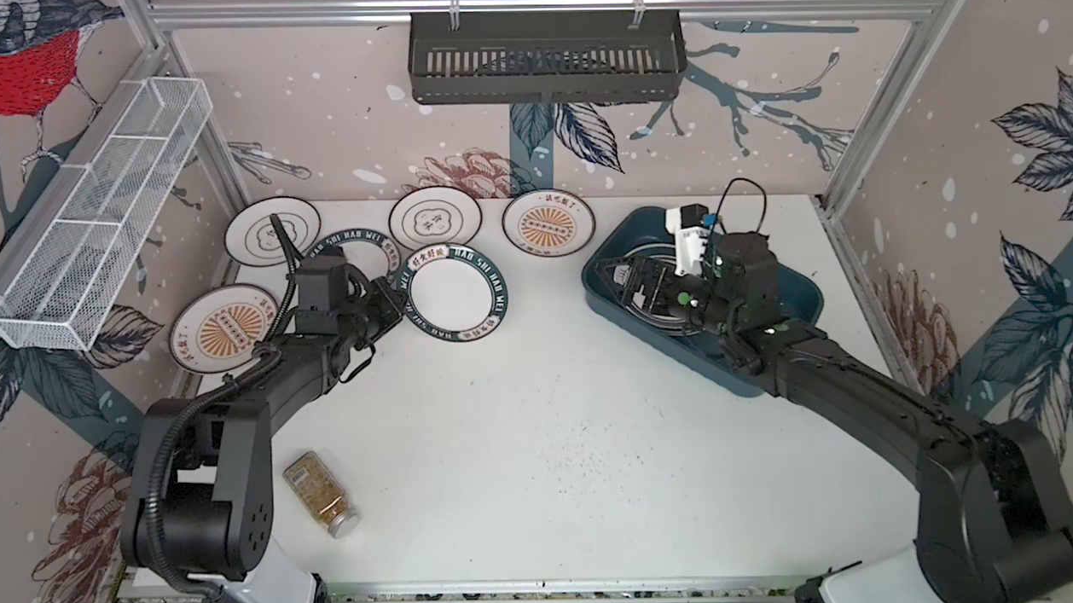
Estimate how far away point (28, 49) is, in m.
0.748
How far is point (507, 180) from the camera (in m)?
1.233
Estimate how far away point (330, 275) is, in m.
0.737
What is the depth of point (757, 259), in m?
0.655
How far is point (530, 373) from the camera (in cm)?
98.9
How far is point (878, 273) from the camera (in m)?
1.127
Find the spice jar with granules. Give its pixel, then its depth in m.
(313, 479), 0.833 m
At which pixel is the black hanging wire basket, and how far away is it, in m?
(453, 58), 0.953 m
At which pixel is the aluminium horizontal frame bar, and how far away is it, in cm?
(158, 7), 93.5 cm
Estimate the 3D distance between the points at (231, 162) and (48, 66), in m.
0.421
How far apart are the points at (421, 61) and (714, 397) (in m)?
0.688
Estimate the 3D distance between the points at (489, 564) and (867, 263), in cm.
87.7
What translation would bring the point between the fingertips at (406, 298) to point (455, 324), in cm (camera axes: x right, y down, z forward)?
7.5, 4.2, 1.2
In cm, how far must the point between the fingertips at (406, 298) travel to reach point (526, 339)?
21.3
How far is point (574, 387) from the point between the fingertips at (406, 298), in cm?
29.6
